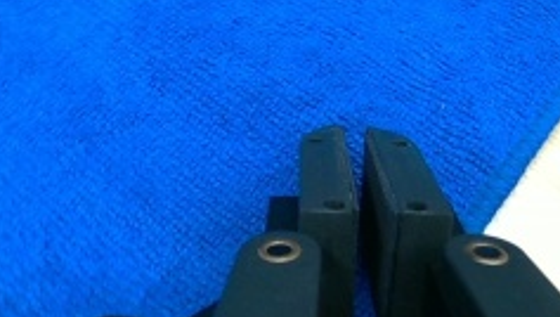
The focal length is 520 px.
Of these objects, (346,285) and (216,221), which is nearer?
(346,285)

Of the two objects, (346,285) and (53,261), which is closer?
(346,285)

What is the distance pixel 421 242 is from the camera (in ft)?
0.240

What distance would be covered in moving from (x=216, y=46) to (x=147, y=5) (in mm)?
30

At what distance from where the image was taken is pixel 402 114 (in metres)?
0.120

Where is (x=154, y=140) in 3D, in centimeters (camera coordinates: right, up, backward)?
(-3.0, 0.4, -12.8)

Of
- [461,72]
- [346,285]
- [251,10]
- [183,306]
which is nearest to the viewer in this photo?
[346,285]

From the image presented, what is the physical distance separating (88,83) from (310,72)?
0.199 feet

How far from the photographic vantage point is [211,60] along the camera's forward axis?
14.0 centimetres

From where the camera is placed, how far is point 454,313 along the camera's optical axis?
0.063 meters

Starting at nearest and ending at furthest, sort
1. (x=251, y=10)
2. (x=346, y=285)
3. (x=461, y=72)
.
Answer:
1. (x=346, y=285)
2. (x=461, y=72)
3. (x=251, y=10)

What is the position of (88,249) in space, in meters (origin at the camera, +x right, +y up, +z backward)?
(-0.041, -0.020, -0.114)

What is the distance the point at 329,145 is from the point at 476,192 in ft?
0.112

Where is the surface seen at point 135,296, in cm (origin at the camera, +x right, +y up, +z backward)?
(-2.9, -2.8, -10.6)

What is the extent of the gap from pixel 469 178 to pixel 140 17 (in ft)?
0.340

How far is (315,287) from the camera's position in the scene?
0.062 m

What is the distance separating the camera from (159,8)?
154 millimetres

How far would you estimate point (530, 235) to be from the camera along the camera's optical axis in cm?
11.7

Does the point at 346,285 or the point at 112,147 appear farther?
the point at 112,147

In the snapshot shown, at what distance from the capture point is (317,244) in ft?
0.229

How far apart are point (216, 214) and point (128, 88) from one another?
0.047 m

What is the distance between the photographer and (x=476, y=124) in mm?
116
